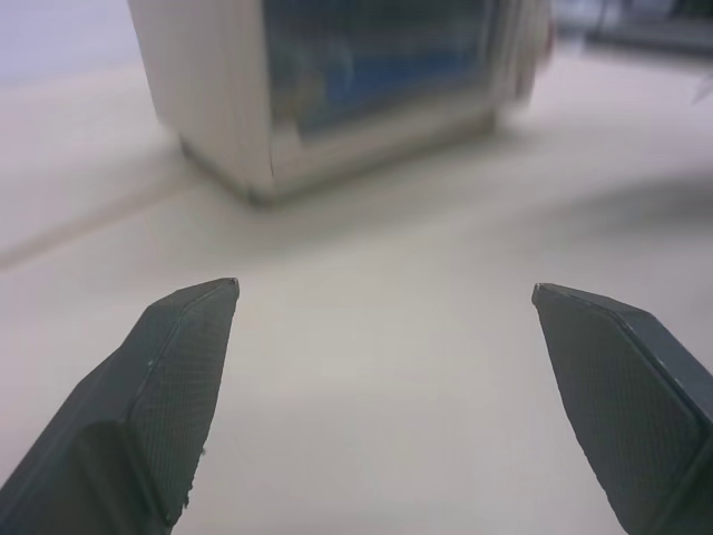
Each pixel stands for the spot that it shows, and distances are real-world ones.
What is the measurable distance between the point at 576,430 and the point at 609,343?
21 mm

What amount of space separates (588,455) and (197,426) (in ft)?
0.23

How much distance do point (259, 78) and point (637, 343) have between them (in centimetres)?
23.4

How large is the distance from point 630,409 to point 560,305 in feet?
0.09

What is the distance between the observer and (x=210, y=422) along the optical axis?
3.25 inches

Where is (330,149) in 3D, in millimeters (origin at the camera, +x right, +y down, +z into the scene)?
(-18, -81, 300)

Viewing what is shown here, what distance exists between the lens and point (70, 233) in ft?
0.95

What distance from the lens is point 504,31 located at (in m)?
0.34

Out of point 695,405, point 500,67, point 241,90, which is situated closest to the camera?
point 695,405

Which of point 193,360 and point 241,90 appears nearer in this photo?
point 193,360

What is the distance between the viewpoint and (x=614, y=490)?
0.237 feet

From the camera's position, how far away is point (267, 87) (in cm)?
25.0

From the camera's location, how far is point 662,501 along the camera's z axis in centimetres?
6.2

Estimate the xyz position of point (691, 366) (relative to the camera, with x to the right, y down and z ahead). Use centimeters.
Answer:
(4.9, 1.4, 6.4)

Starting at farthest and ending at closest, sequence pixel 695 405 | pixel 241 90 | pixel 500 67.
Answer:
1. pixel 500 67
2. pixel 241 90
3. pixel 695 405

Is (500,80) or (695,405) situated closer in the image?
(695,405)

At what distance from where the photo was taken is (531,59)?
0.38 m

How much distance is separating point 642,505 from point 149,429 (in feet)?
0.24

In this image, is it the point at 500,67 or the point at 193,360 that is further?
the point at 500,67

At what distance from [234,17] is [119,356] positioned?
0.701 feet

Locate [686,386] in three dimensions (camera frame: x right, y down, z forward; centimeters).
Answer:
(4.6, 1.6, 6.0)

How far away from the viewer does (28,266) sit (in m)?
0.26

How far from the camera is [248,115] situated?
260 mm
